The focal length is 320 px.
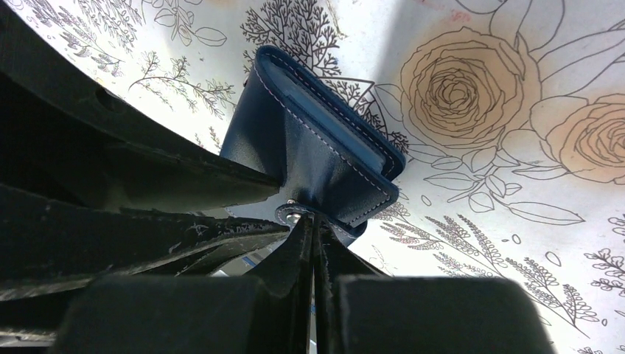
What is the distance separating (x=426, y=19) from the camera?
0.301 ft

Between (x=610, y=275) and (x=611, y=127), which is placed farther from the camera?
(x=610, y=275)

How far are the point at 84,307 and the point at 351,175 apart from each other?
0.101m

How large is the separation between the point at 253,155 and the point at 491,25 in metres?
0.100

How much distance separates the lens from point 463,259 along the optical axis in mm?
137

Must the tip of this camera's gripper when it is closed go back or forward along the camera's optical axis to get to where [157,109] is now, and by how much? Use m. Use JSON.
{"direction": "forward", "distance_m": 0.063}

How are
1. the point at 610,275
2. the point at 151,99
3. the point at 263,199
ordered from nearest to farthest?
1. the point at 610,275
2. the point at 263,199
3. the point at 151,99

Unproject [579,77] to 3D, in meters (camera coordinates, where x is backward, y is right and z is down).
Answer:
(-0.080, 0.067, -0.026)

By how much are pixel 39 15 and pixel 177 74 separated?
0.488 ft

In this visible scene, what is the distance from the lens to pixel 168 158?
10.6 cm

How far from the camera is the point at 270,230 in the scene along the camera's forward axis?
0.437 feet

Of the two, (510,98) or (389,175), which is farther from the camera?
(389,175)

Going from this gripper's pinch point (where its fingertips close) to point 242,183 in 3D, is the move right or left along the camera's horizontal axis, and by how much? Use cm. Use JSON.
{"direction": "left", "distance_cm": 2.9}

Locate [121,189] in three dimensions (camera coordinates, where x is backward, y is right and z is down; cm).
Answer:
(-11.2, -6.8, 0.3)

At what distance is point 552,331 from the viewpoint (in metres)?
0.132

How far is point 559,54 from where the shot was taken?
79 millimetres

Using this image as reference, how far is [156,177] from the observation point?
0.112m

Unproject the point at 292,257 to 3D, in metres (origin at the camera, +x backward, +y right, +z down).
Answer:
(-0.093, -0.007, 0.022)

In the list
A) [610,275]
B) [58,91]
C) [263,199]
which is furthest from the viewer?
[263,199]

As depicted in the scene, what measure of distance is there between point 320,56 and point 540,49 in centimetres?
6.9

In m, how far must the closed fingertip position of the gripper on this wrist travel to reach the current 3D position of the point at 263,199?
0.025

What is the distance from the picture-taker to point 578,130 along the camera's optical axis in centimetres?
8.7

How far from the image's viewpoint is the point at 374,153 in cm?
12.4

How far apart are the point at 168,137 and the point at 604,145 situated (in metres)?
0.132

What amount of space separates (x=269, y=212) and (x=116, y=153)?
0.254 ft

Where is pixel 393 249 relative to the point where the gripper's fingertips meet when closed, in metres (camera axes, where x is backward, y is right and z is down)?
(-0.010, 0.040, 0.016)
